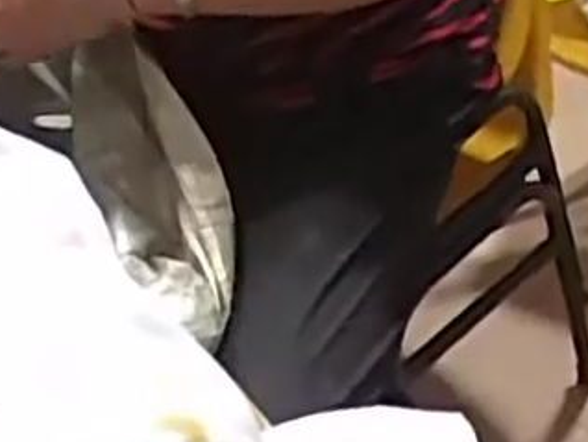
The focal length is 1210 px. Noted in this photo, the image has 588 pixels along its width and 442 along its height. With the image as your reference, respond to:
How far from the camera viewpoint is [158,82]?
829mm

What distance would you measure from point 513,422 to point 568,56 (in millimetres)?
369

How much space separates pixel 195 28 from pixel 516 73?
0.33 m

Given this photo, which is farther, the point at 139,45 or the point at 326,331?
the point at 139,45

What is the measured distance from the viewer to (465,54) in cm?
87.9

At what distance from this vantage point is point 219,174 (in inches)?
31.60

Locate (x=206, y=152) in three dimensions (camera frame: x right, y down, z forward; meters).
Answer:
(-0.058, -0.046, 0.813)

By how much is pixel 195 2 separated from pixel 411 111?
176mm

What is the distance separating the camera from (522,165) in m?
1.08

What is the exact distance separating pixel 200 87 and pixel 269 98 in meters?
0.05

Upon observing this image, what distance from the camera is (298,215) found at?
802 mm

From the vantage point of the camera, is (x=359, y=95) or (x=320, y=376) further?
(x=359, y=95)

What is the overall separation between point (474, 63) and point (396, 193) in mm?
141

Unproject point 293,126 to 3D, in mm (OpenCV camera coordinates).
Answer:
(-1, -67, 854)

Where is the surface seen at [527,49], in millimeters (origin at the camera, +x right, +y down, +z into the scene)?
(203, -149, 1036)

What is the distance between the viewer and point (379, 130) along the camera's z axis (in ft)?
2.80

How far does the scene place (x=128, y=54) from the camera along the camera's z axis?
0.84 meters

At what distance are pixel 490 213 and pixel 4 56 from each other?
0.46 m

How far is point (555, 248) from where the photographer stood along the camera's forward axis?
1130 millimetres

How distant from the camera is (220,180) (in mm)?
798

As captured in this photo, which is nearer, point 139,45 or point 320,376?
point 320,376
